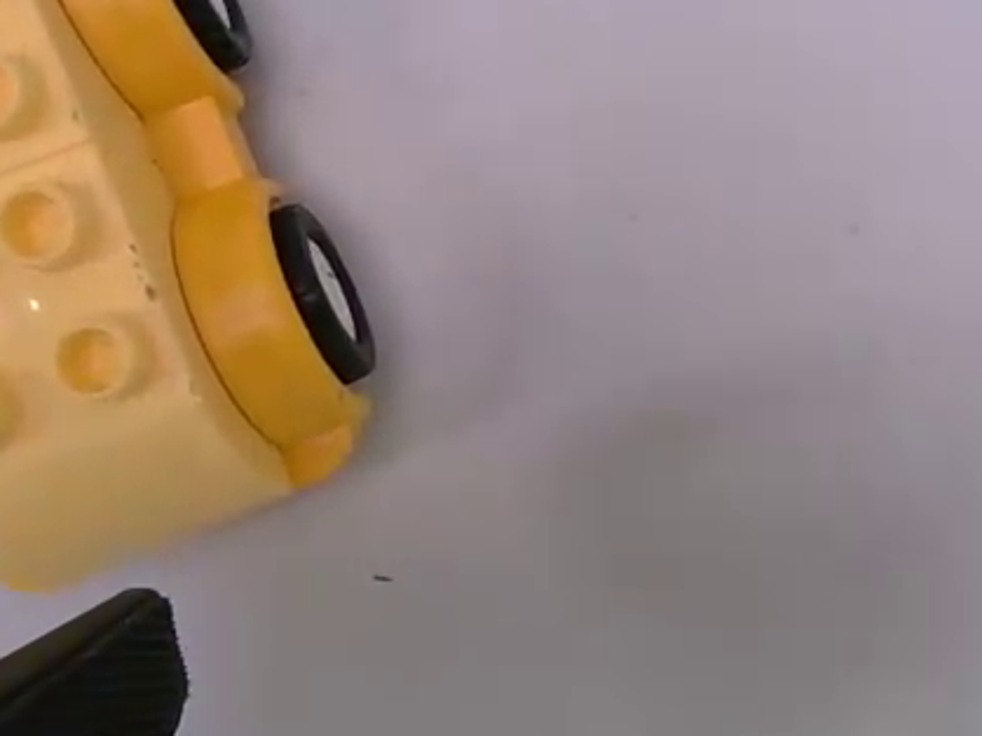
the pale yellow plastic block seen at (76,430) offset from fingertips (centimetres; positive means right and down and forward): -6, -1, 2
